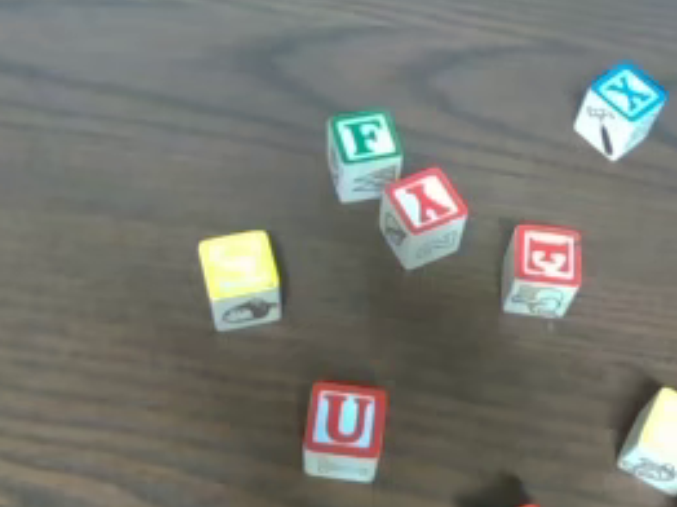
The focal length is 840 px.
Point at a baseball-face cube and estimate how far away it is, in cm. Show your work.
Pixel: (422, 213)
Edge pixels: (406, 178), (440, 257)
Size in the image = sqrt((440 - 406)**2 + (257 - 178)**2) = 86 px
True size ~ 4.0 cm
Depth = focal length * true size / size in the image = 840 * 4.0 / 86 = 39.1 cm
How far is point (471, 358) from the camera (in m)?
0.387
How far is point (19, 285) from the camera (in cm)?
38.0
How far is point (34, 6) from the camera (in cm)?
45.3
